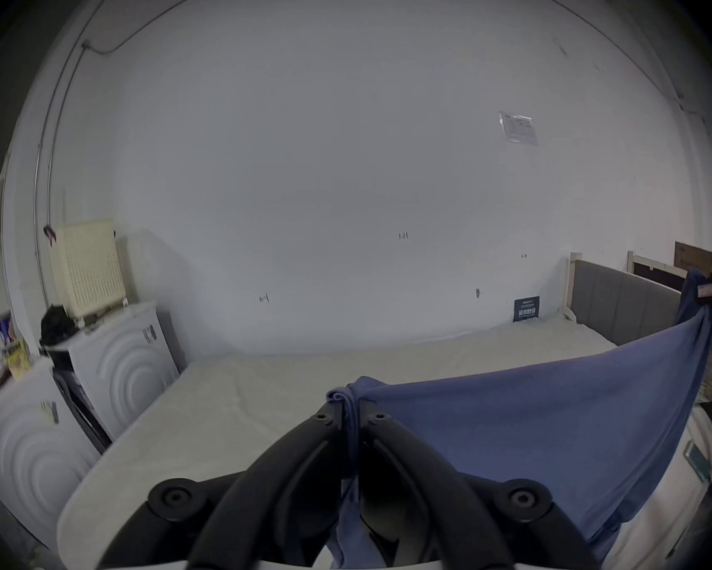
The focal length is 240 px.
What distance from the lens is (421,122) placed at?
839 mm

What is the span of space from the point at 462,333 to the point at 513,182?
752 mm

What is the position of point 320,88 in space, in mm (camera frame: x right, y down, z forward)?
(-145, -862, 804)

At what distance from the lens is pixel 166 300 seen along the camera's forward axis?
40.73 inches

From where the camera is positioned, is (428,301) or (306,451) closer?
(306,451)

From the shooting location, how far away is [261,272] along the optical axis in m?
1.00

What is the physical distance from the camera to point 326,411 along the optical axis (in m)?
0.09

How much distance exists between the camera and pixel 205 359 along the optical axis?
3.190 ft

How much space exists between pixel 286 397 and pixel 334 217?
704 mm

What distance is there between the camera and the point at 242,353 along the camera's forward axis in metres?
1.09

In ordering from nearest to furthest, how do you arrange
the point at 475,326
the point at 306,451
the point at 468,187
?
the point at 306,451
the point at 468,187
the point at 475,326

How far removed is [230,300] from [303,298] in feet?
1.22

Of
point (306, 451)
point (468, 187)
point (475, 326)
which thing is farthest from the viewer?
point (475, 326)

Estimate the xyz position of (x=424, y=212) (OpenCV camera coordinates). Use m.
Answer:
(0.283, -0.303, 0.931)

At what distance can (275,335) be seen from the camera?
1.06 m

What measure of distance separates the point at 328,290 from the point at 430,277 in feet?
1.44

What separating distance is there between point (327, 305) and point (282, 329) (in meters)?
0.25

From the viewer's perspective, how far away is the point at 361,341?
1.06 meters

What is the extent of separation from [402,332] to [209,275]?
95.6 centimetres

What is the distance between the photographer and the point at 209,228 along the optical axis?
3.121ft

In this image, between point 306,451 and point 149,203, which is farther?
point 149,203

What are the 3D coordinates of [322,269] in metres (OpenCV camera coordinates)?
(-0.142, -0.066, 0.992)
